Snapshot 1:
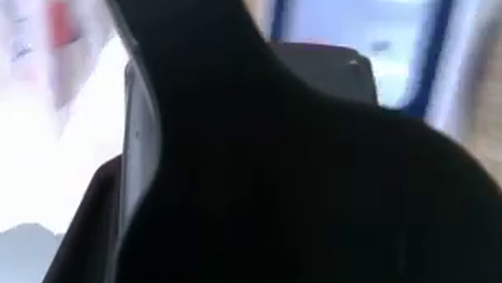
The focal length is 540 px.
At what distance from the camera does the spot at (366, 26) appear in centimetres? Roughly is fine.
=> 25 centimeters
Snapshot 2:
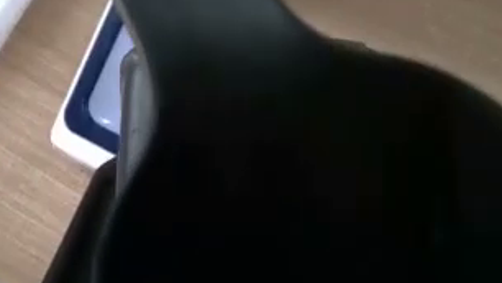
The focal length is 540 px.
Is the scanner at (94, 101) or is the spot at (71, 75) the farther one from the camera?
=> the spot at (71, 75)
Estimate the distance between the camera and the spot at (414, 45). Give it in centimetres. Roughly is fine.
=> 36 centimeters
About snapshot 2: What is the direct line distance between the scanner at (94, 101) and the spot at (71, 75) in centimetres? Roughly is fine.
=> 8 centimeters
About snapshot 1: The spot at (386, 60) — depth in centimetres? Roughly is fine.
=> 25 centimeters
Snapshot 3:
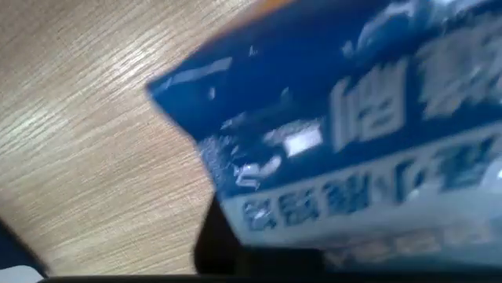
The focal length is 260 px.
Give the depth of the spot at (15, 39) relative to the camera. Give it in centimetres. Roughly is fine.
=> 18 centimeters
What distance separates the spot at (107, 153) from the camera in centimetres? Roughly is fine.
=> 20 centimeters
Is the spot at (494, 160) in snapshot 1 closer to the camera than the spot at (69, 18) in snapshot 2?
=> yes
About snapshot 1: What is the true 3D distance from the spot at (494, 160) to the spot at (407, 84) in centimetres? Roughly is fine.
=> 7 centimeters
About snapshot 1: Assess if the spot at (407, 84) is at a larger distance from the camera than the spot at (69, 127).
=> no
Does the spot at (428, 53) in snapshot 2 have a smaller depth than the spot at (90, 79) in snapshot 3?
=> no
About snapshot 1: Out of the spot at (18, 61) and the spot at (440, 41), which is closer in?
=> the spot at (440, 41)
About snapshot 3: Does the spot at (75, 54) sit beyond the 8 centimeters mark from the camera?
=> yes
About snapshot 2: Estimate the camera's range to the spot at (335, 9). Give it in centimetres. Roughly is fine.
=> 37 centimeters
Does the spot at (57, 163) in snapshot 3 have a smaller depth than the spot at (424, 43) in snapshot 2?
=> yes
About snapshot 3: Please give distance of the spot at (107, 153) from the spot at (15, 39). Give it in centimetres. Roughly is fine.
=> 10 centimeters
